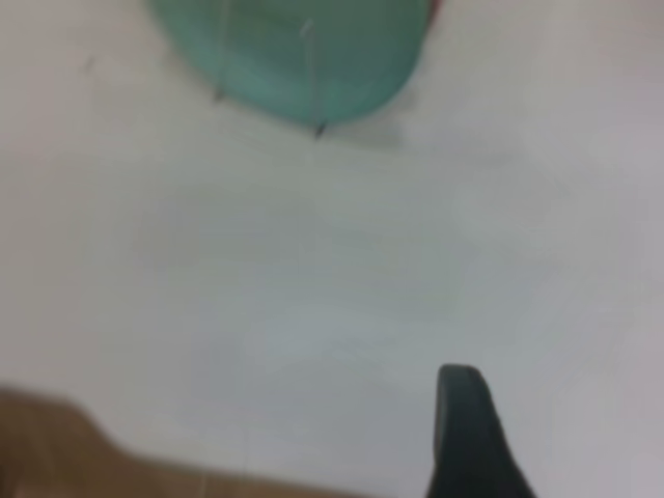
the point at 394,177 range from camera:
47.8 cm
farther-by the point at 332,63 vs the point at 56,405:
8.0 cm
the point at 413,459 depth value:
39.8 cm
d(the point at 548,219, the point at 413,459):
20.5 cm
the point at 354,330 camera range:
42.9 cm
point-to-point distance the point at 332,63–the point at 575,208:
21.3 cm
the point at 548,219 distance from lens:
47.5 cm
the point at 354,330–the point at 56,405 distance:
19.4 cm
